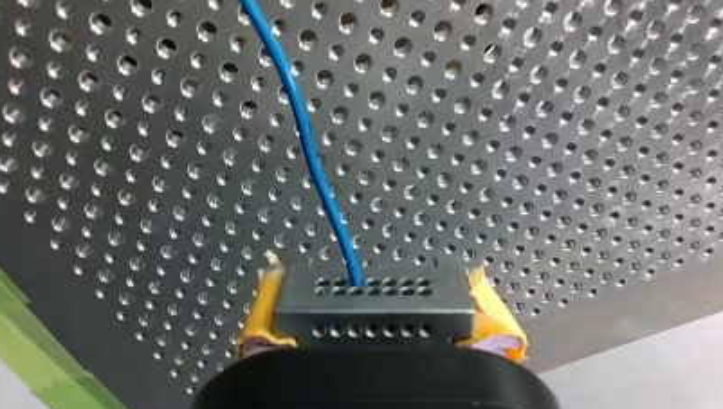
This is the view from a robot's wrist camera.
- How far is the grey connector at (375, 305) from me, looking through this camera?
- 111 millimeters.
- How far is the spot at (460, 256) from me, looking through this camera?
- 339 millimeters.
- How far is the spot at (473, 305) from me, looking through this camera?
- 111 millimeters.
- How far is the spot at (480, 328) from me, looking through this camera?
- 113 millimeters.
